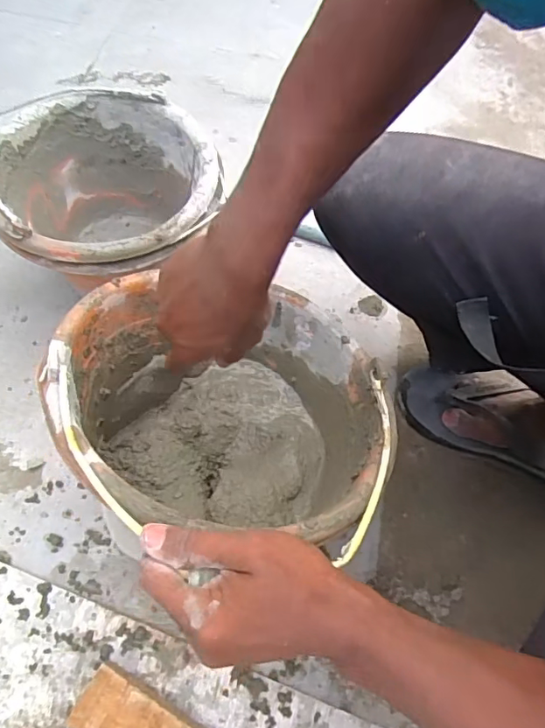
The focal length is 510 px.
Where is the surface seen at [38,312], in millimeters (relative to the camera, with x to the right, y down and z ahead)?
(-307, -67, 660)

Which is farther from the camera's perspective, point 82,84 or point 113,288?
point 82,84

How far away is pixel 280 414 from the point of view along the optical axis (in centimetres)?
51.3

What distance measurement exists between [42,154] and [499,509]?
67.4cm

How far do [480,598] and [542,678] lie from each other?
1.054ft

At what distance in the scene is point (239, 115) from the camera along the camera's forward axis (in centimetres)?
87.4

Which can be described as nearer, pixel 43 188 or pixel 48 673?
pixel 48 673

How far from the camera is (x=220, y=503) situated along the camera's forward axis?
0.435 meters

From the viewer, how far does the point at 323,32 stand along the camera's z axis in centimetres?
26.6

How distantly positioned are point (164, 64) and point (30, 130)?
425 millimetres

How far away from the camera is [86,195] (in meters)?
0.678

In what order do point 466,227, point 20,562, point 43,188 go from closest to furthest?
point 466,227, point 20,562, point 43,188

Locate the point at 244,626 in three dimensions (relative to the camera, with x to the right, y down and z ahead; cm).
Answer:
(-1.5, 13.4, 26.2)

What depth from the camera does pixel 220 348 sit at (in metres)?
0.372

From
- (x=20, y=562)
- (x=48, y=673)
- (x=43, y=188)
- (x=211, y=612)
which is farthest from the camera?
(x=43, y=188)

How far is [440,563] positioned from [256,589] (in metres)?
0.365

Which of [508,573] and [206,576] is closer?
[206,576]

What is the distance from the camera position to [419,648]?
26.5 centimetres

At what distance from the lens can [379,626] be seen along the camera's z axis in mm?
273

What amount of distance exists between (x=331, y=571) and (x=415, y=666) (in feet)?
0.195

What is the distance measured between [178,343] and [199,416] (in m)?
0.142

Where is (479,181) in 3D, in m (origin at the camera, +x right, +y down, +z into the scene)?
(0.168, -0.148, 0.421)

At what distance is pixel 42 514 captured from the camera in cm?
54.8
